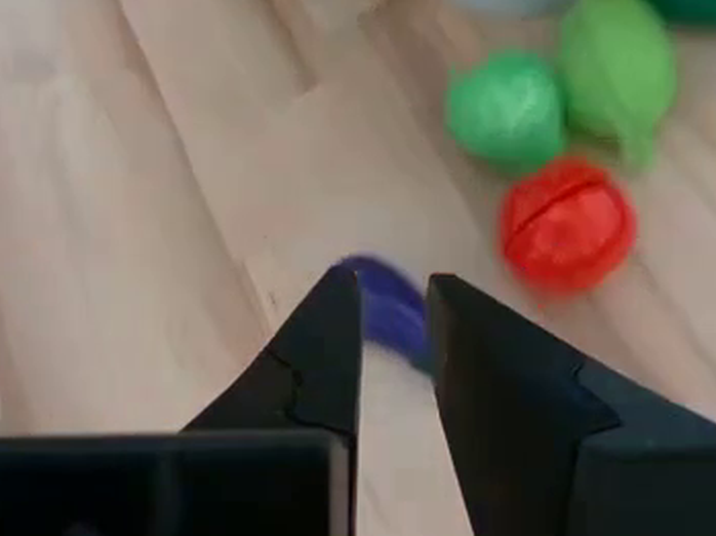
Would turning the camera right swing it toward or away from the red toy tomato at (567,212)?
toward
Counting pixel columns from the left edge, does the red toy tomato at (567,212) come after the middle column?
yes
